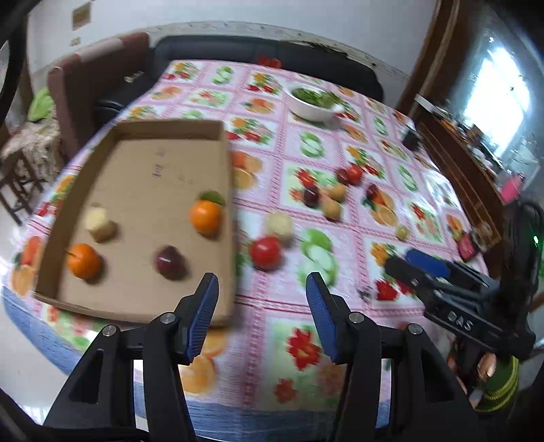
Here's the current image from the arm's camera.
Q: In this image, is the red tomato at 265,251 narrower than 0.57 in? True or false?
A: False.
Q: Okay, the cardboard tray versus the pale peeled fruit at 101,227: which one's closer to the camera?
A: The pale peeled fruit.
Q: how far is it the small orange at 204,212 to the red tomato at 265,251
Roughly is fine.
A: Roughly 3 in.
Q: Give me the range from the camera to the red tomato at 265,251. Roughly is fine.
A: Roughly 8 in.
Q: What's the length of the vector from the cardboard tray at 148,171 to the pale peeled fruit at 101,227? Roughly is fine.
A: Roughly 5 in.
